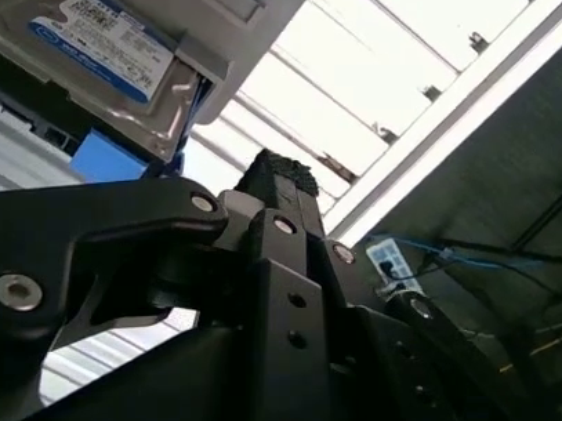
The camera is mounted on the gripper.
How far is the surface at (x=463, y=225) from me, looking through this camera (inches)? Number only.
55.7
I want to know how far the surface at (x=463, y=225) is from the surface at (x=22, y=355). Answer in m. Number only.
1.433
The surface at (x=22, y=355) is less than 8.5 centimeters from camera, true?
yep
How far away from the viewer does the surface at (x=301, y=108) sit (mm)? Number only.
373
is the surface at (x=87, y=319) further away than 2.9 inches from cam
yep
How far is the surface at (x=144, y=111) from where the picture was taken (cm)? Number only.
23.5
